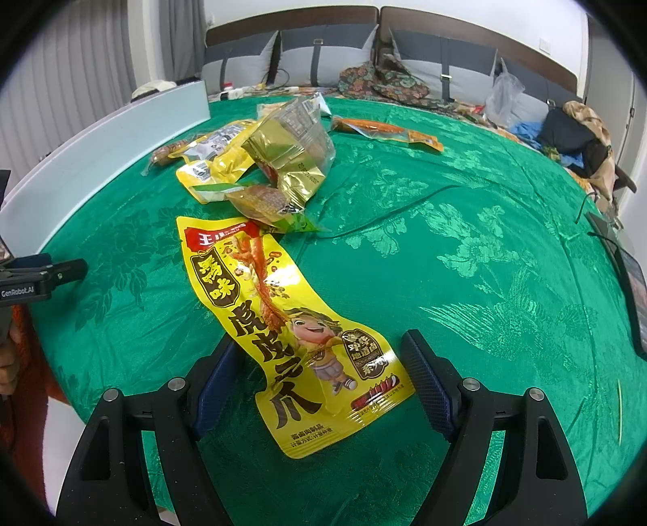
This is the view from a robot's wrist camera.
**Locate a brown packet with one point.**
(263, 200)

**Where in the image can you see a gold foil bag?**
(291, 154)

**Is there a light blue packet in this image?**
No

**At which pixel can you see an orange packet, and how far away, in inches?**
(384, 130), 12.2 inches

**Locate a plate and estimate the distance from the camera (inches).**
This image doesn't seem to have a plate in it.

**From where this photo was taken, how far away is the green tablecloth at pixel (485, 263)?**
6.1 inches

